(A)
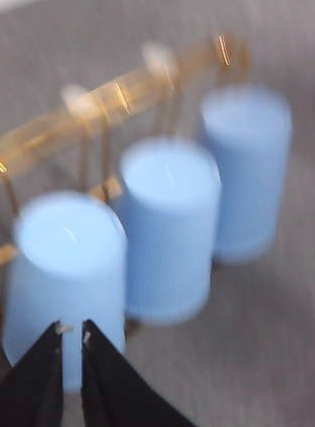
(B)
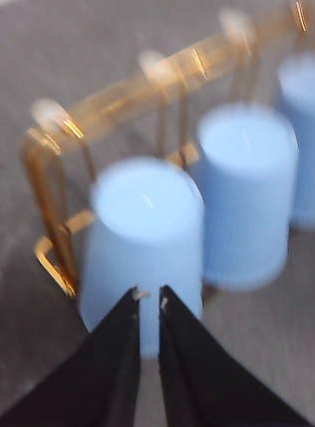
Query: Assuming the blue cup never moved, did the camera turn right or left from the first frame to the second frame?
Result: Left
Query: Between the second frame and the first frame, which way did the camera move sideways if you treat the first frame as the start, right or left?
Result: Left
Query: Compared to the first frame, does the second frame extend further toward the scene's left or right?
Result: Left
